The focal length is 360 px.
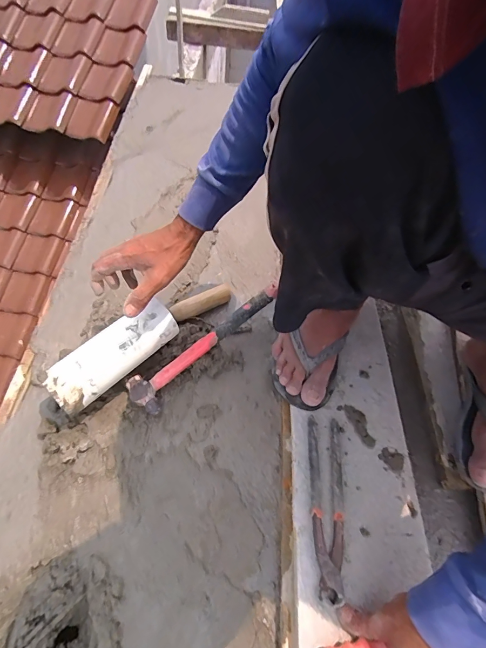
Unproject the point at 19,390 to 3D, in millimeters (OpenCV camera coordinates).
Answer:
(-357, 107, 575)

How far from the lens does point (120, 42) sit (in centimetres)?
195.3

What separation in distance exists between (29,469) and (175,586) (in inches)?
10.11

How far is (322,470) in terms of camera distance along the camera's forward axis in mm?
505

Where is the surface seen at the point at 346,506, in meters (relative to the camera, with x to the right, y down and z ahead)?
(0.136, 0.240, 0.471)

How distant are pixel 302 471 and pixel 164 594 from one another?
0.228 m

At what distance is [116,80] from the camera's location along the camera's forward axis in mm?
1882

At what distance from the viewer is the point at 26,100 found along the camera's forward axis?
2.078 metres

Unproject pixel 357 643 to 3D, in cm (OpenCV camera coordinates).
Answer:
(12.2, 34.0, 38.2)

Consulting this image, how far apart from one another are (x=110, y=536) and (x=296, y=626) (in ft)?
0.819

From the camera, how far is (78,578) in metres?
0.458

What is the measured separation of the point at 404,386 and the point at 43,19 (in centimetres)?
280.6

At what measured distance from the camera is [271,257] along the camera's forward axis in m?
0.751

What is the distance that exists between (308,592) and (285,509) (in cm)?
9.8

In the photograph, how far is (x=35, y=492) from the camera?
494mm

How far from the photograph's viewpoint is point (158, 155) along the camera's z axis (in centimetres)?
91.3

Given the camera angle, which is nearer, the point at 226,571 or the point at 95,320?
the point at 226,571

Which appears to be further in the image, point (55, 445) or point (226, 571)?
point (55, 445)

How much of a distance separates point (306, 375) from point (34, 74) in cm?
250.4

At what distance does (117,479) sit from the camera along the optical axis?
0.509 metres

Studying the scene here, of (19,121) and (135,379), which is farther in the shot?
(19,121)

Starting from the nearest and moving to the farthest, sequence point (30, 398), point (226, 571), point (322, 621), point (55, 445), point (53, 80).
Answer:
1. point (322, 621)
2. point (226, 571)
3. point (55, 445)
4. point (30, 398)
5. point (53, 80)

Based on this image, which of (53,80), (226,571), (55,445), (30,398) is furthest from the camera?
(53,80)
